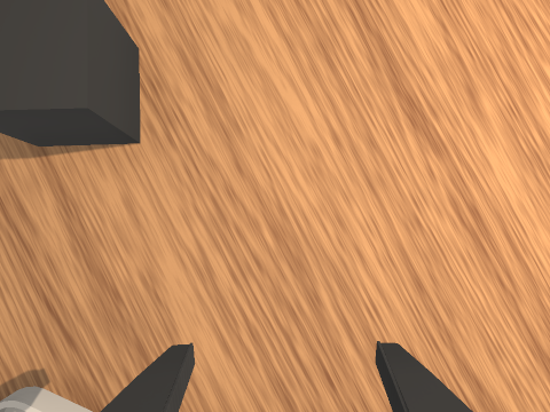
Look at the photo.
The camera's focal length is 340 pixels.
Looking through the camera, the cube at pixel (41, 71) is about 5.6in away.
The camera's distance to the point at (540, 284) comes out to 7.7in.
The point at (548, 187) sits 7.9in from the camera.
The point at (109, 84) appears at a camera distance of 6.4in.
